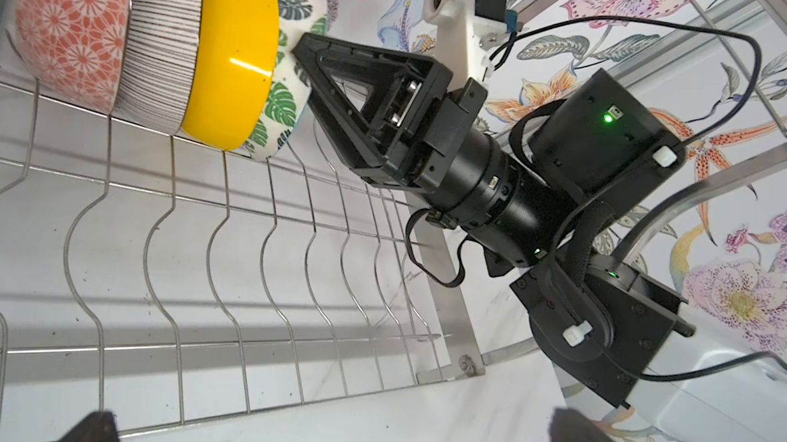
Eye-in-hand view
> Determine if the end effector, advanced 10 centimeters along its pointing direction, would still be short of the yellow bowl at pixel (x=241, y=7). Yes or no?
Yes
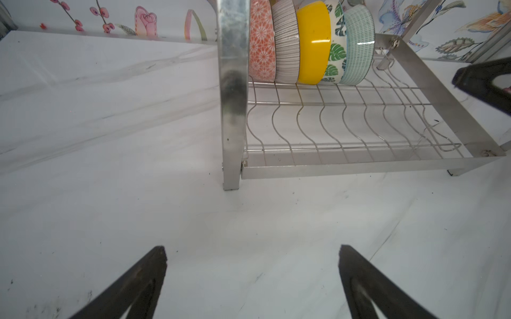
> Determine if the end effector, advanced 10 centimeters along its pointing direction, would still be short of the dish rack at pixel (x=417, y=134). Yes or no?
Yes
